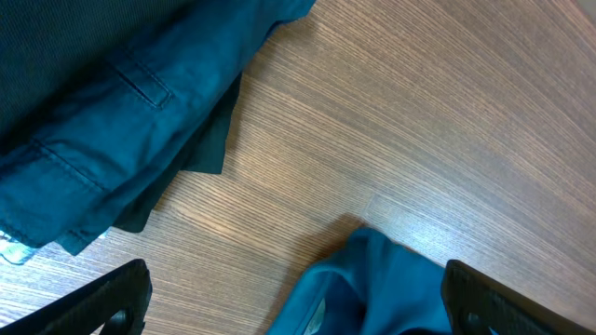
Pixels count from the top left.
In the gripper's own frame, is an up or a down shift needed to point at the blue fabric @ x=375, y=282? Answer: Move the gripper down.
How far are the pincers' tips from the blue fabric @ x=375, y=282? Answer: 229 mm, roughly.
